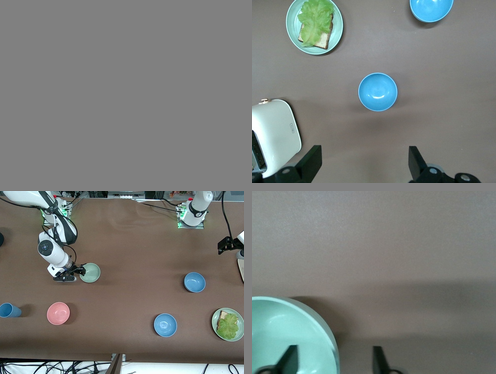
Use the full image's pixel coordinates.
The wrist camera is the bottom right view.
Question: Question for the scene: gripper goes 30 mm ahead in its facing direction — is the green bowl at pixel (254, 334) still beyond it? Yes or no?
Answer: yes

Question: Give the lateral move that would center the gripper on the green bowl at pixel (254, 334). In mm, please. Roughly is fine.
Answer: 95 mm left

